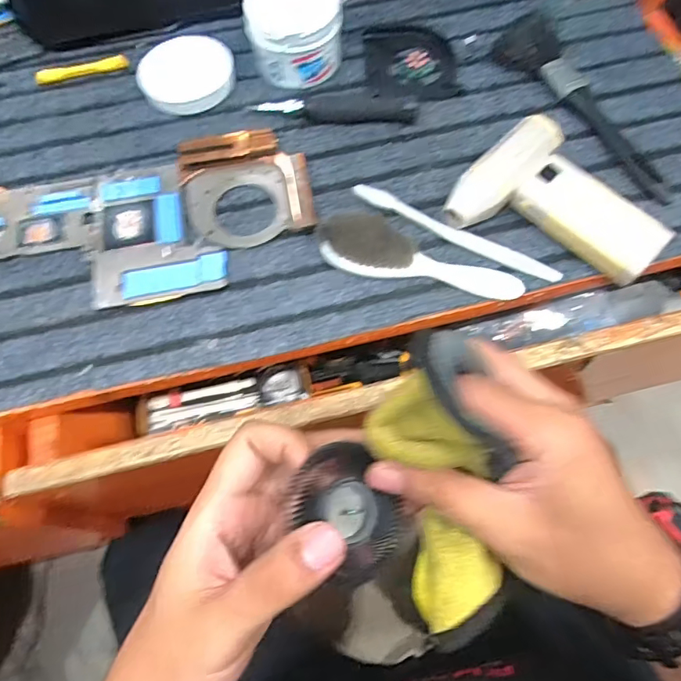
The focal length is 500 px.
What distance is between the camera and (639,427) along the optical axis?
1222 mm

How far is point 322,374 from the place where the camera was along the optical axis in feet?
1.554

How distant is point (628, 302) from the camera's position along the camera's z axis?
441 mm

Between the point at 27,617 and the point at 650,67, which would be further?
the point at 27,617

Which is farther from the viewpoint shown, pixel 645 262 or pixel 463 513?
pixel 645 262

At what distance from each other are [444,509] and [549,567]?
48 mm

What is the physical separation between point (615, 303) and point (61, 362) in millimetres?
455

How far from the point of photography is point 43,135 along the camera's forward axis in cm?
43.3

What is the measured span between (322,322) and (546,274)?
16.6 centimetres

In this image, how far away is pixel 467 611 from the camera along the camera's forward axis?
21.8 centimetres

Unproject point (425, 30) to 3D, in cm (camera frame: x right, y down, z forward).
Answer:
(8.1, -29.5, 47.7)

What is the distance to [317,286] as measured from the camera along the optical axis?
1.216ft

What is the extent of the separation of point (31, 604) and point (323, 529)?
1.114 metres

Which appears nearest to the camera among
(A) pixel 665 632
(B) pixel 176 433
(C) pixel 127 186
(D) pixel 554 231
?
(A) pixel 665 632

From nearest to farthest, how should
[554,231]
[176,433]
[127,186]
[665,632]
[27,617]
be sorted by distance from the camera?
[665,632] → [176,433] → [554,231] → [127,186] → [27,617]

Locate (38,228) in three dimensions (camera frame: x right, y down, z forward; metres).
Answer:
(-0.236, -0.087, 0.392)

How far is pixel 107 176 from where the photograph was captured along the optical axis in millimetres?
413

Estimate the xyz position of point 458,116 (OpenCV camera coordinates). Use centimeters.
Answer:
(10.2, -19.3, 43.2)

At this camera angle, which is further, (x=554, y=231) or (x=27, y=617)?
(x=27, y=617)

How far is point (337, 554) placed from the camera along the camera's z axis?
19.1 centimetres

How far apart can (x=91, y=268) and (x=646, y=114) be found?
474 millimetres

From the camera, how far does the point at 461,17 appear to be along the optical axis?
1.585 feet

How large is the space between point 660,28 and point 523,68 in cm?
14.9
